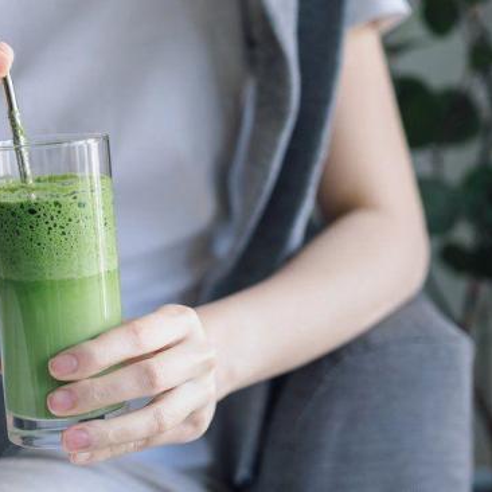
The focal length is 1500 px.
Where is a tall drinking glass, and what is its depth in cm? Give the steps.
Pixel: (50, 266)
Endpoints: (39, 446), (55, 137)
Size in the image = √((55 - 39)² + (446 - 137)²) = 309 px
Actual size ≈ 14.8 cm
Distance = focal length × actual size / size in the image = 1500 × 14.8 / 309 = 71.8 cm
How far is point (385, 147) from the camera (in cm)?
97.2
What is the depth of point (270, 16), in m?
0.921
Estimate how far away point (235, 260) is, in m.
0.965
